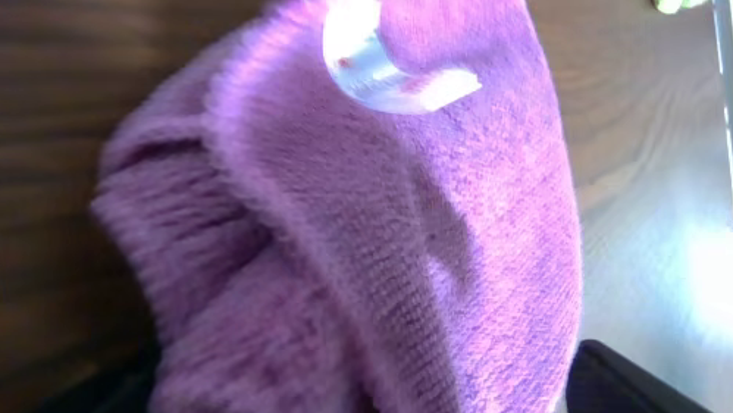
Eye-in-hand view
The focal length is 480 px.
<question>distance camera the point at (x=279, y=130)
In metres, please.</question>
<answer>0.075 metres, roughly.</answer>
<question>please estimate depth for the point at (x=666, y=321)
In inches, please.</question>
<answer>The point at (x=666, y=321) sits about 15.7 inches away.</answer>
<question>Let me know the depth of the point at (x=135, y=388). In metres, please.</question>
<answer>Approximately 0.076 metres.</answer>
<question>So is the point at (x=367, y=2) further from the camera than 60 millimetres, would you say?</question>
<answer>Yes</answer>
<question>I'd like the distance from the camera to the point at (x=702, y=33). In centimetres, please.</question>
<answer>62.1 centimetres or so.</answer>
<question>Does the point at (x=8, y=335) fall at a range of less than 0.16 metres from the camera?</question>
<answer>Yes</answer>
